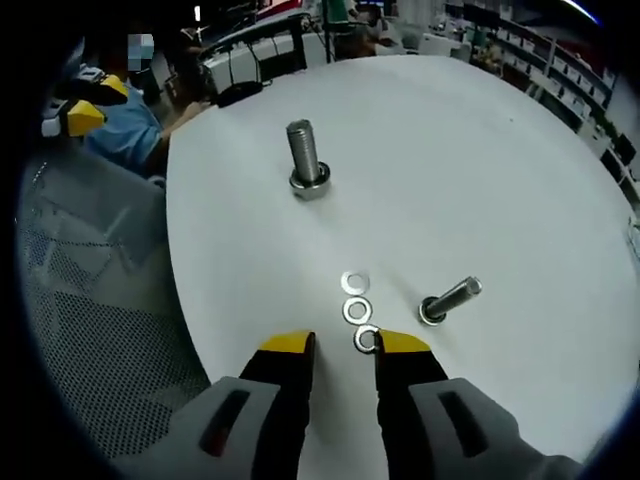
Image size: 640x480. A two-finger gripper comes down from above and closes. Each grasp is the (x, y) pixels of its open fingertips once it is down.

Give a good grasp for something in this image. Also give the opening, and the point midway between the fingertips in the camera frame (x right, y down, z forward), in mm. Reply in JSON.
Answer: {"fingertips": [[400, 310], [484, 293]], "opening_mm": 55, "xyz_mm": [61, 35, 100]}

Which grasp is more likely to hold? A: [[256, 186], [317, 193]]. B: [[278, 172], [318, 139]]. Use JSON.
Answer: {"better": "B", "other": "misses"}

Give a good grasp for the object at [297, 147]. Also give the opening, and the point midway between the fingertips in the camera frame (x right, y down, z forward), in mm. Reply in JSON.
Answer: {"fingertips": [[275, 174], [333, 144]], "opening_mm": 55, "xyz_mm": [-23, -64, 157]}

